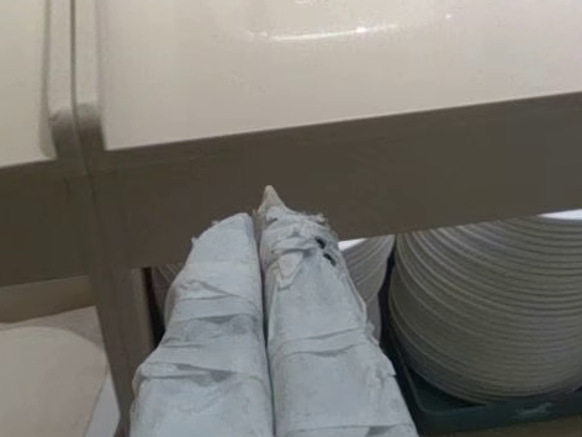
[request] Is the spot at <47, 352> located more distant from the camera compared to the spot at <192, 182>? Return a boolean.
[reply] True
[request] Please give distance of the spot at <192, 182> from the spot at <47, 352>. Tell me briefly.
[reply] Just about 46.4 centimetres.
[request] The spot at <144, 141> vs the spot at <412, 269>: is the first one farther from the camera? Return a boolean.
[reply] False
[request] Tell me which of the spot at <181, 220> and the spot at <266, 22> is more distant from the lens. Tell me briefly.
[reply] The spot at <266, 22>.
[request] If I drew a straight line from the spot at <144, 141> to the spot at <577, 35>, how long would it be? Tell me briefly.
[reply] Around 29.2 centimetres.
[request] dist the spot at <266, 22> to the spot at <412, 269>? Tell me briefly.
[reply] 37.0 centimetres
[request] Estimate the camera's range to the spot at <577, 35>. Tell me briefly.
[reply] Around 54.7 centimetres.
